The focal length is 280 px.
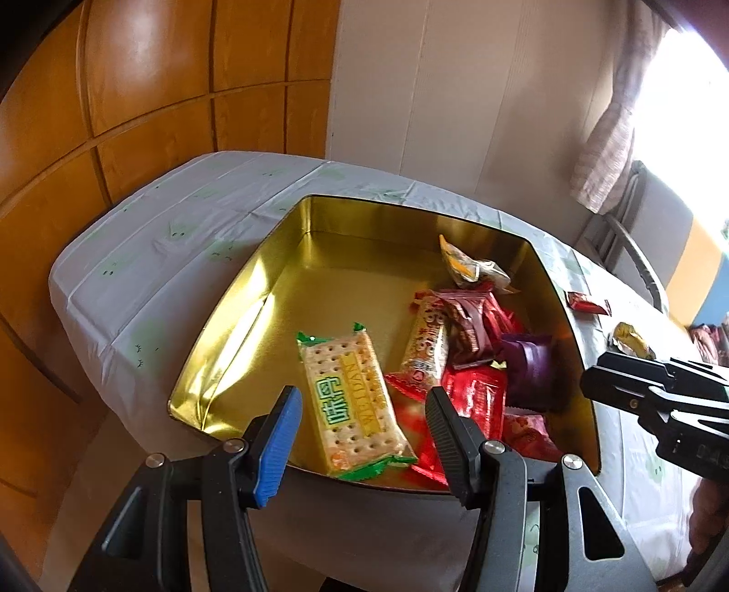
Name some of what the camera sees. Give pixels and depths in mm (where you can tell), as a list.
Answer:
- dark red pack (469, 321): 210 mm
- chair (638, 260)
- cracker pack (349, 396): 173 mm
- yellow pack (631, 339)
- gold tin (292, 255): 295 mm
- curtain (606, 150)

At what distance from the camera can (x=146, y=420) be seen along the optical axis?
6.36 inches

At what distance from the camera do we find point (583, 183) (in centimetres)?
75.5

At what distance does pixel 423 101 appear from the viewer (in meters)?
0.970

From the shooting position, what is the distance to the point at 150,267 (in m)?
0.269

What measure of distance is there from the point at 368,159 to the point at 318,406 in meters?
1.425

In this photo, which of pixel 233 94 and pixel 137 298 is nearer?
pixel 137 298

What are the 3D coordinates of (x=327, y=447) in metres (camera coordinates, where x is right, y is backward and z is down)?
(-0.021, -0.155, 0.078)

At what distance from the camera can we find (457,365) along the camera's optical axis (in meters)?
0.208

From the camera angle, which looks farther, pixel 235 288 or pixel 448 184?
pixel 448 184

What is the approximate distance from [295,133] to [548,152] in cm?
113.4

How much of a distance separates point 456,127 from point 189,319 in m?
1.307

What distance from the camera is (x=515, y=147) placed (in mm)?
952

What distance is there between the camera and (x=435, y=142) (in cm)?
110.0

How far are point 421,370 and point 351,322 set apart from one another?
0.084 meters

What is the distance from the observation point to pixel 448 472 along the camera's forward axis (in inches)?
3.13

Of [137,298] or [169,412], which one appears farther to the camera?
[137,298]

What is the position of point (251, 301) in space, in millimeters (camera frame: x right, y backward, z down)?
(-95, -229, -15)
